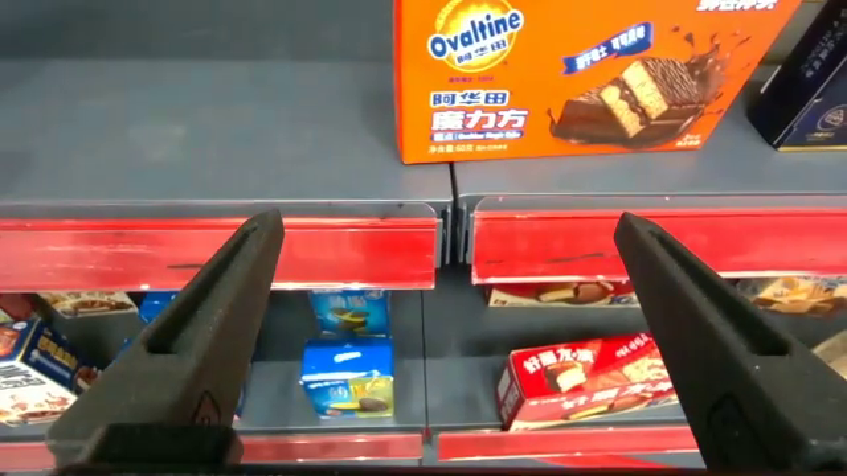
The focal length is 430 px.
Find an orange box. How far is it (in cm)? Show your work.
Pixel: (536, 78)
Opposite edges: (396, 81), (744, 81)
Apparent size = 744 - 396 = 348 px
Real size ≈ 17.5 cm
Depth = focal length * real size / apparent size = 430 * 17.5 / 348 = 21.6 cm
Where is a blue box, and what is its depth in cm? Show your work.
Pixel: (348, 365)
Opposite edges: (300, 379), (392, 376)
Apparent size = sqrt((392 - 300)^2 + (379 - 376)^2) = 92 px
Real size ≈ 9.4 cm
Depth = focal length * real size / apparent size = 430 * 9.4 / 92 = 43.9 cm
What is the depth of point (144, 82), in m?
0.288
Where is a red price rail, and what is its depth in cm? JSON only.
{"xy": [748, 200], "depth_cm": 22.7}
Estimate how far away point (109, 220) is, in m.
0.217
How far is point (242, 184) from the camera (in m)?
0.231
